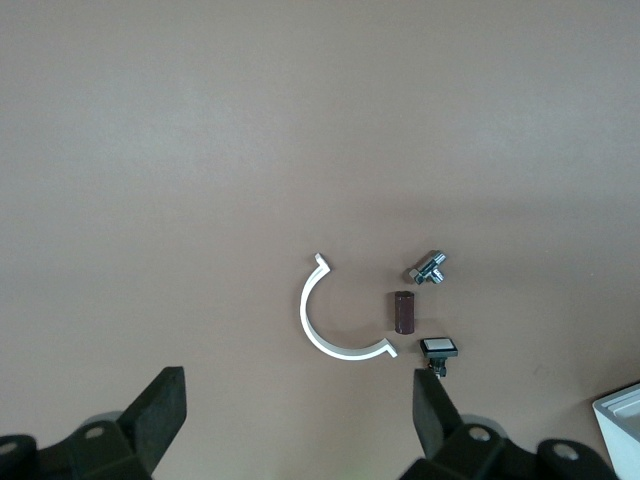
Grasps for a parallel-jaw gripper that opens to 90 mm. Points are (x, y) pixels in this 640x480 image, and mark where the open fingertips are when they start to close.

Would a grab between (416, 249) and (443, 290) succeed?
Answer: Yes

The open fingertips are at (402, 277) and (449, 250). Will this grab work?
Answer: Yes

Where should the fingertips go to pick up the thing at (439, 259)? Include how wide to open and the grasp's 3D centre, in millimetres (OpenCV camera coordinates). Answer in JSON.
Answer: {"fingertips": [[419, 255], [441, 285]], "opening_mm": 60, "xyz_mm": [165, 40, 596]}

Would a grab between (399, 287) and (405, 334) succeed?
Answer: Yes

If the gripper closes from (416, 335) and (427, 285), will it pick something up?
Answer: No

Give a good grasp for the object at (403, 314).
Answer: [[388, 311], [417, 310]]

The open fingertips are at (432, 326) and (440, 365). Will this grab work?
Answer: No

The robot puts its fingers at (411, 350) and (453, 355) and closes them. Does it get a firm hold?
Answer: Yes

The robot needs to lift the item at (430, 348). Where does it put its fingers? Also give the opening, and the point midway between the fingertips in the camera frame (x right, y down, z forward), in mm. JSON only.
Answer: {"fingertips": [[429, 370], [449, 333]], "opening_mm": 70, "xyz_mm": [186, 172, 618]}

